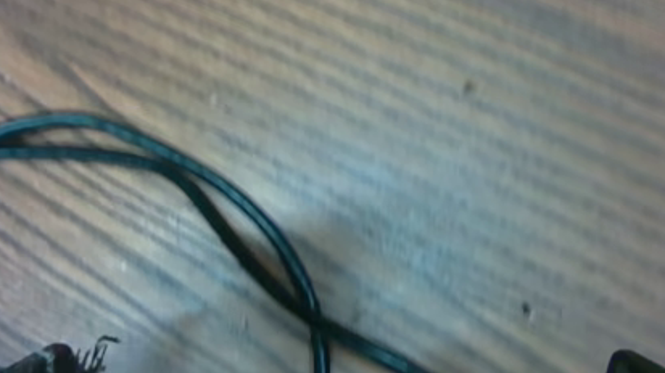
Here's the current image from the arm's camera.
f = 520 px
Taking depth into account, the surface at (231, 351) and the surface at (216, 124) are 0.068 meters apart.
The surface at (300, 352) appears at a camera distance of 0.153 meters.
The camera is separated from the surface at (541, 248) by 0.161 meters.
